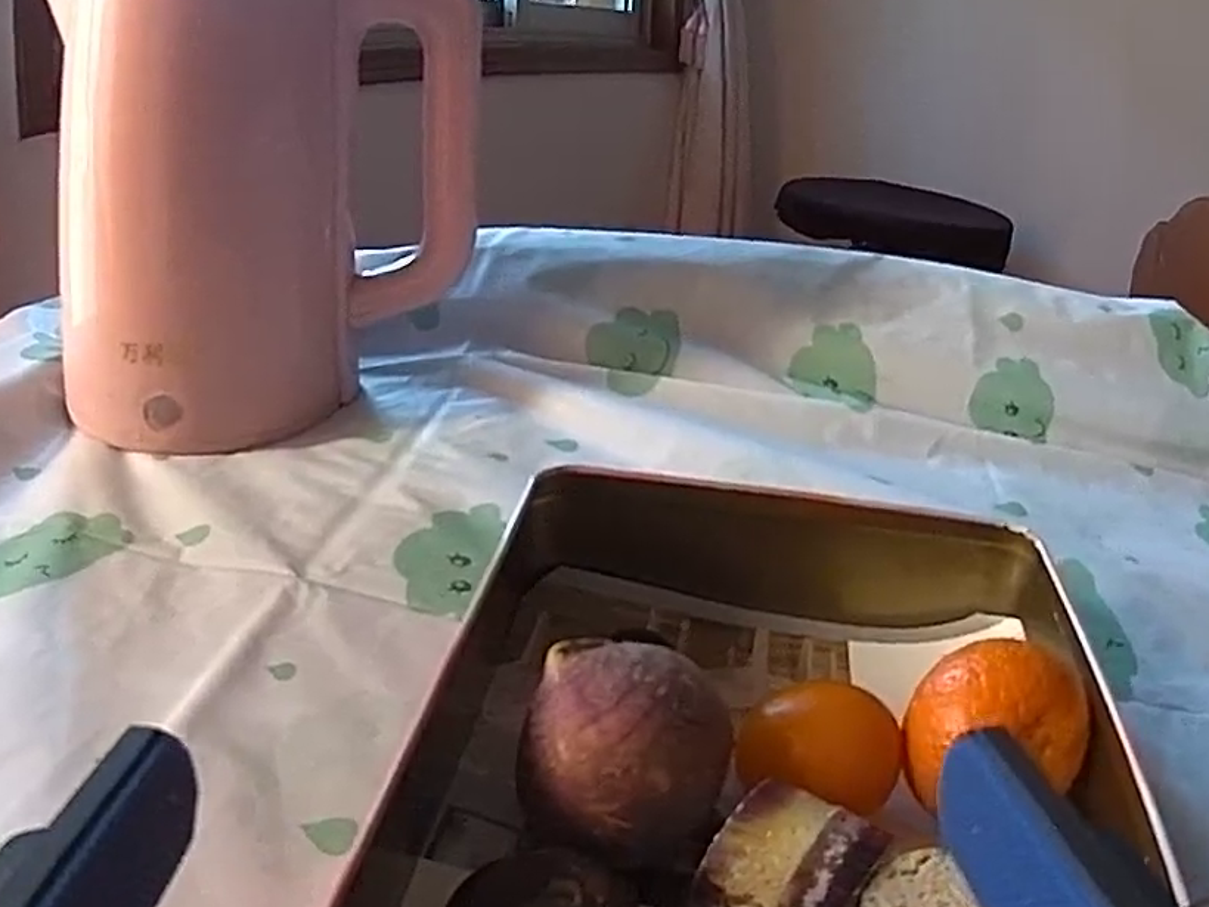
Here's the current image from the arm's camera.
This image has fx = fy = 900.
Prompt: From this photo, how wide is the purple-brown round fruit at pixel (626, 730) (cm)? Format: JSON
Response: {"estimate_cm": 4.1}

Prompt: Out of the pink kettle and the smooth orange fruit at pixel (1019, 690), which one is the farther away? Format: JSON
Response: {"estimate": "pink kettle"}

